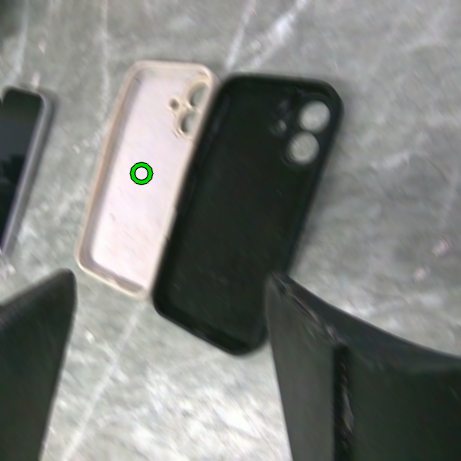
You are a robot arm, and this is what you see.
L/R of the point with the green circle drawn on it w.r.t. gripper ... Left
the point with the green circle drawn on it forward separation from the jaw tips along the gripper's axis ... 129 millimeters
